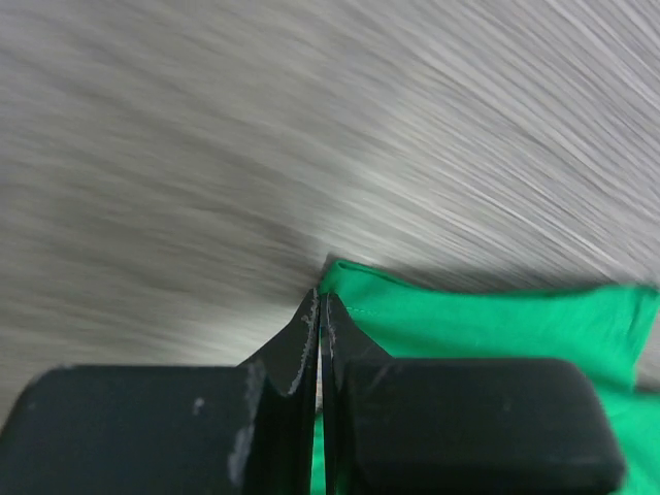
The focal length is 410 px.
- camera range to the spot at pixel <177, 177>: 5 inches.
- camera range to the spot at pixel <59, 113>: 4 inches.
- the spot at pixel <456, 190> z distance from camera: 6 inches.
- camera-nearest of the spot at pixel <0, 194> and the spot at pixel <585, 296>: The spot at pixel <0, 194>.
- the spot at pixel <262, 268>–the spot at pixel <59, 113> distance: 3 inches.
- the spot at pixel <262, 268> distance from viewpoint: 6 inches.
- camera-to-spot at pixel <644, 78> distance: 6 inches.
